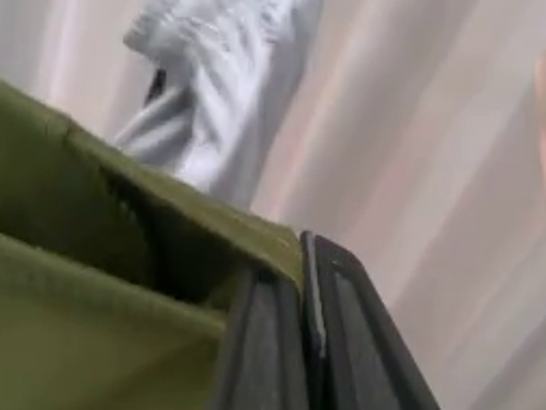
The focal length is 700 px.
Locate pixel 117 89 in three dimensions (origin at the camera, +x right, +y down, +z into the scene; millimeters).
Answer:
(-306, -222, 1373)

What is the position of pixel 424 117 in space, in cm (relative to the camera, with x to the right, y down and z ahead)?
(22.6, -13.0, 108.8)

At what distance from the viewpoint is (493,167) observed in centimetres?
104.4

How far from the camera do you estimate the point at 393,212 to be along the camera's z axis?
114.5 centimetres

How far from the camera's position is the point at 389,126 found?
1.12m

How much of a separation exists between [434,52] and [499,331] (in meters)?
0.43

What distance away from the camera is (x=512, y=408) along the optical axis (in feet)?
3.60

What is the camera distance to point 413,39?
106.8cm

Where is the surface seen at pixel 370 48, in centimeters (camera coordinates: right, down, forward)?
(14.5, -23.6, 110.4)

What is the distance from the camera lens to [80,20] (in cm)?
139.7

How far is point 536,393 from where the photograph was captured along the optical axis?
3.506 ft

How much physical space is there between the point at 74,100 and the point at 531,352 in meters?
1.00

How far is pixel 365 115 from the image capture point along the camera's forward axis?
3.723ft

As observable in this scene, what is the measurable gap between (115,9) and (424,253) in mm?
728

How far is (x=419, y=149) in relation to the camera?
1100 mm
